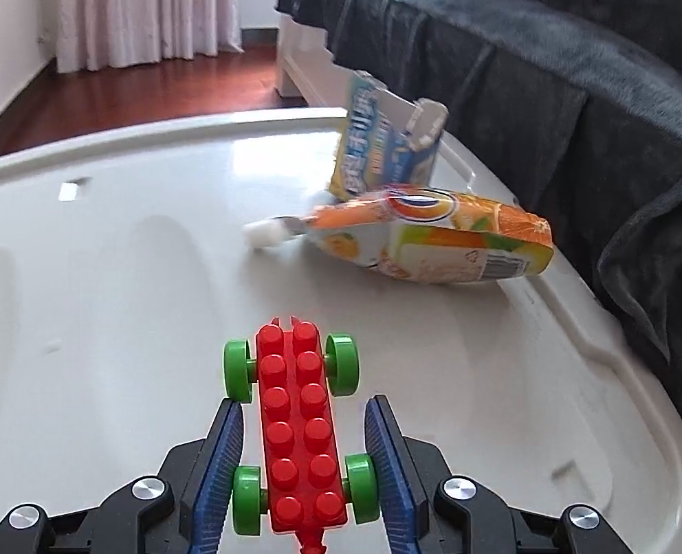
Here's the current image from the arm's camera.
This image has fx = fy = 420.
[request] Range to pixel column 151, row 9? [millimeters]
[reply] Around 1346 mm.
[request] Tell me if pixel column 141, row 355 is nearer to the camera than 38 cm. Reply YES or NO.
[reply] YES
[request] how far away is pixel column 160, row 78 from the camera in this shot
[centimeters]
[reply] 142.7 cm or so.
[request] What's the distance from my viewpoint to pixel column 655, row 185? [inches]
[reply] Depth: 8.1 in.
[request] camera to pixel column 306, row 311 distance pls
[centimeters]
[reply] Pixel column 306, row 311 sits about 21.9 cm away.
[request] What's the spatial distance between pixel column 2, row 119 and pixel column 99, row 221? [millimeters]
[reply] The distance is about 1282 mm.
